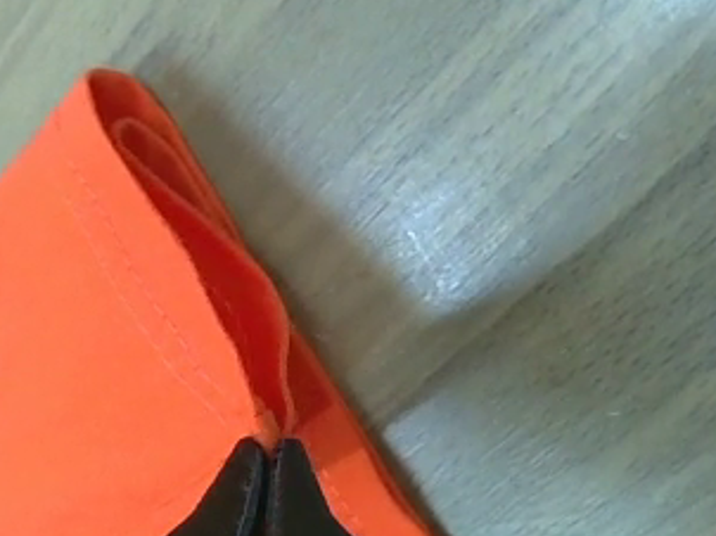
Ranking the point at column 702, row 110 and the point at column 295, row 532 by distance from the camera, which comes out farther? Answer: the point at column 702, row 110
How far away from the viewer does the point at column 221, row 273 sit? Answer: 6.8 in
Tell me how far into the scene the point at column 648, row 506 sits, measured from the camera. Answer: 6.4 in
